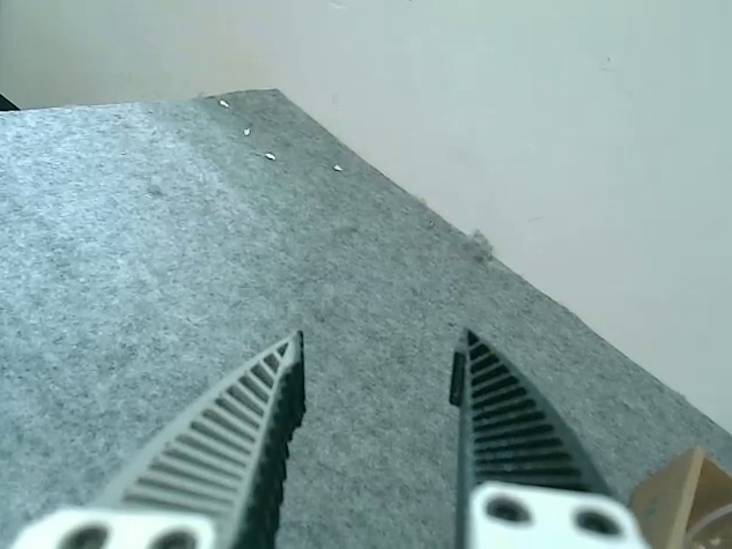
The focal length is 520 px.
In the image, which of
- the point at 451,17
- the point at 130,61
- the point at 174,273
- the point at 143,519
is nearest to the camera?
the point at 143,519

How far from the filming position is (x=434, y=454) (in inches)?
12.53

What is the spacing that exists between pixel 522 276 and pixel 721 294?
168 mm

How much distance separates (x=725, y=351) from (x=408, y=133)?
36.0cm

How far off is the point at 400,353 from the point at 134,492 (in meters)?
0.31

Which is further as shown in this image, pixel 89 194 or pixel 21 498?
pixel 89 194

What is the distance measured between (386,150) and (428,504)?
0.40m

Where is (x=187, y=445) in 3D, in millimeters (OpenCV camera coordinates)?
(-31, 30, 91)

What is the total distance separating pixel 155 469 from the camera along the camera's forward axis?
0.09 metres

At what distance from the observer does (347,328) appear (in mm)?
379

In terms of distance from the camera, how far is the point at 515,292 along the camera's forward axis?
51.0 cm

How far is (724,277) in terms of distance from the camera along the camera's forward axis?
0.43 meters

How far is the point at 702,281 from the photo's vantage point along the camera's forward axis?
43.9cm

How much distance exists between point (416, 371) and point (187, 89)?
59.8 centimetres

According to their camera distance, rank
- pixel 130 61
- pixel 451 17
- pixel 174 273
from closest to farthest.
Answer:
pixel 174 273 → pixel 451 17 → pixel 130 61

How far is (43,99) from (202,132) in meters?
0.74

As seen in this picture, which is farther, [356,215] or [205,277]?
[356,215]

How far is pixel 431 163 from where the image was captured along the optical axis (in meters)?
0.56

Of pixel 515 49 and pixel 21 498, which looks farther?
pixel 515 49

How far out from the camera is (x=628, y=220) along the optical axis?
1.506 ft

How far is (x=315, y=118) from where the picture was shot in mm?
638

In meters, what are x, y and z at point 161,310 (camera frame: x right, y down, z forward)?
(-0.127, 0.022, 0.325)

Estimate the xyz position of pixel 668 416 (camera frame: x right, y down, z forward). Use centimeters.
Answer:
(26.3, 12.3, 45.4)
